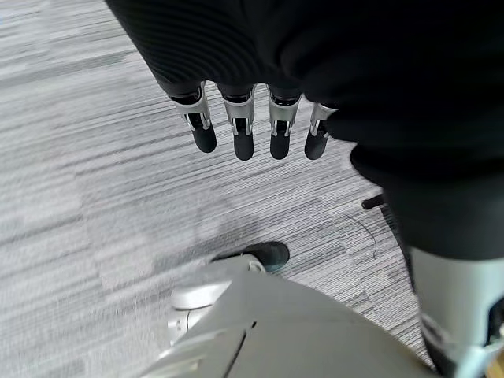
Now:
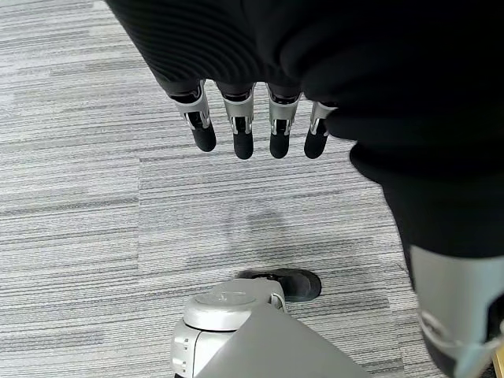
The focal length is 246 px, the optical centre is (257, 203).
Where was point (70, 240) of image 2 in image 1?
[17, 277]
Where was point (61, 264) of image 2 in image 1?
[13, 305]
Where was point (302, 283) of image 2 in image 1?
[271, 253]
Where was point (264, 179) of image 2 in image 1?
[211, 167]
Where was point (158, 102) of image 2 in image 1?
[79, 112]
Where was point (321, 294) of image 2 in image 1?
[289, 257]
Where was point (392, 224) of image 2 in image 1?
[332, 181]
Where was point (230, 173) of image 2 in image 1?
[176, 169]
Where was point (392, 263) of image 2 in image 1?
[340, 214]
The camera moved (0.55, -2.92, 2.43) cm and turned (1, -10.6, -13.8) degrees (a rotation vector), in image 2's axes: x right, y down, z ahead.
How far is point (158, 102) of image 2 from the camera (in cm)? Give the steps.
In image 1: (79, 112)
Lens distortion: small
With the camera's turn undone = (79, 112) rotated by (-1, 10.6, 13.8) degrees = (164, 95)
Parallax in y = 95 − 102 = -7 px, too small to triangulate
Depth ≈ 60.4 cm
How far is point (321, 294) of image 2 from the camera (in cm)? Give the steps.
In image 1: (289, 257)
Lens distortion: small
With the camera's turn undone = (289, 257) rotated by (-1, 10.6, 13.8) degrees = (322, 276)
Parallax in y = 276 − 294 = -18 px
Pixels from centre = 276 − 203 = 73 px
Depth = (focal length × move down − pixels from centre × move ahead) / parallax = (246 × (-2.92) − 73 × 2.43) / (-18) = (-718.32 − 177.39) / (-18) = -895.71 / (-18) = 49.8 cm
